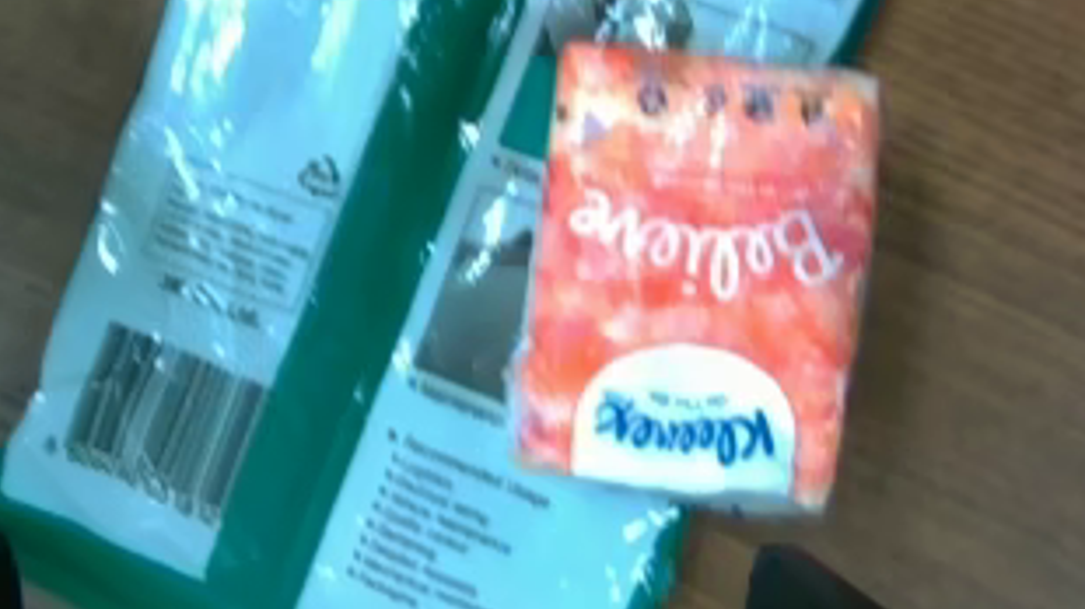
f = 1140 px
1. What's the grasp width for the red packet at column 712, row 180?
5.3 cm.
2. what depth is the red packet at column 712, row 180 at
18.6 cm.
